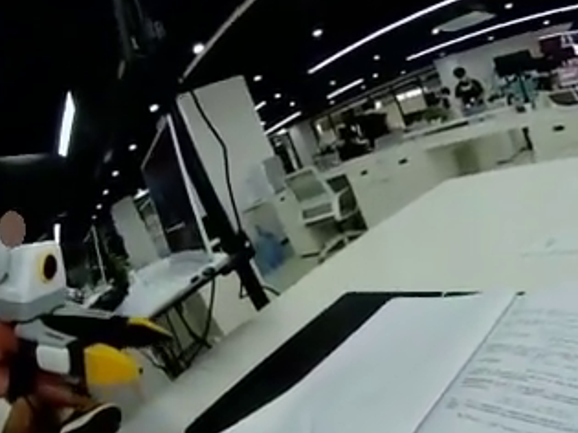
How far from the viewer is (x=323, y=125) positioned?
5.807 meters

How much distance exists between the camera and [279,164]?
4.162 meters

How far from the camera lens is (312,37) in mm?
5055

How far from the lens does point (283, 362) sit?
466 mm

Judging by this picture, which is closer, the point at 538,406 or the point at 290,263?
the point at 538,406

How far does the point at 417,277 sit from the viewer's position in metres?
0.526

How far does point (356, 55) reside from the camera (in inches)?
224.43

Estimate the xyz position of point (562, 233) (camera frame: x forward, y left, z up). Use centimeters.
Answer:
(44.4, -37.3, -0.7)

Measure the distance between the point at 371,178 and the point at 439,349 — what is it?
2.712m

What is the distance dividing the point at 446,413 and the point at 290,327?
0.350m

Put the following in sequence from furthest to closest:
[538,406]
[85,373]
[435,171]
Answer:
[435,171], [85,373], [538,406]

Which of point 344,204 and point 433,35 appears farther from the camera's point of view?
point 433,35

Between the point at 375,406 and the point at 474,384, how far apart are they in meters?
0.086

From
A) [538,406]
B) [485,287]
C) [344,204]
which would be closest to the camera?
[538,406]

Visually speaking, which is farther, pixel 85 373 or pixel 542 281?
pixel 542 281

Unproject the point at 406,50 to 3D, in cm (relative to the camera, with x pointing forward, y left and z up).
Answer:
(564.0, -164.8, 273.4)

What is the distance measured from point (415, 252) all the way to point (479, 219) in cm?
15.0

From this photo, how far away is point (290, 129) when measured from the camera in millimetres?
5911

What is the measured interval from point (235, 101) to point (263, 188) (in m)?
1.606

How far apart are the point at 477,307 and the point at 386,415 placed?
0.166 meters

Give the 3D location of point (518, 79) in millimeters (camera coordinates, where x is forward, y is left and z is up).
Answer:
(4615, -3015, 2144)

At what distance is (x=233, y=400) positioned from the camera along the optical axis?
43.0 cm

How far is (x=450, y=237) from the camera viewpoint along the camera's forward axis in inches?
24.76
